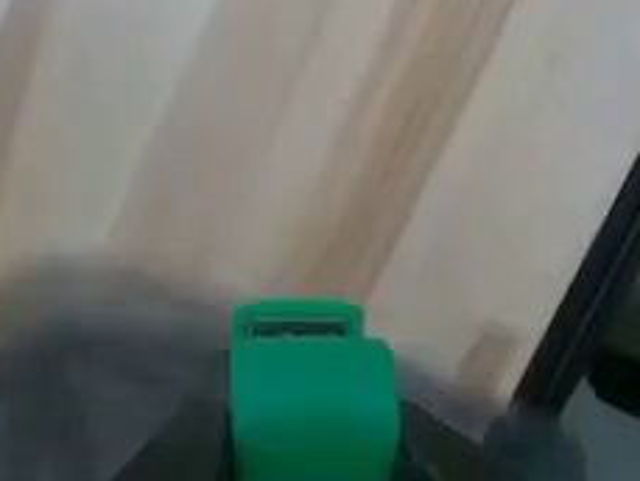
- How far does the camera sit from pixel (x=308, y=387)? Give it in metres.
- 0.093 metres
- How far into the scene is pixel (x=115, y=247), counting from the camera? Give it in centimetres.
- 28.2 centimetres
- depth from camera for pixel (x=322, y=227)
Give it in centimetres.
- 31.0 centimetres
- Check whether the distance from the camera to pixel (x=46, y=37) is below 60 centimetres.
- Yes
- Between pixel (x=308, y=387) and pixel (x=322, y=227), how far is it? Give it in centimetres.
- 21.8 centimetres
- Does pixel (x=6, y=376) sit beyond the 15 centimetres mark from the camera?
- Yes
